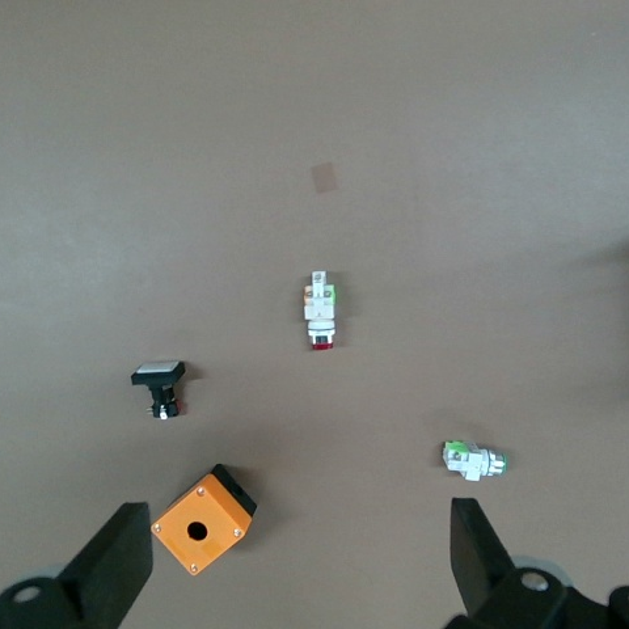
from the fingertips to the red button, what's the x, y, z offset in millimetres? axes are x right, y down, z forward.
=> [-4, -69, 365]
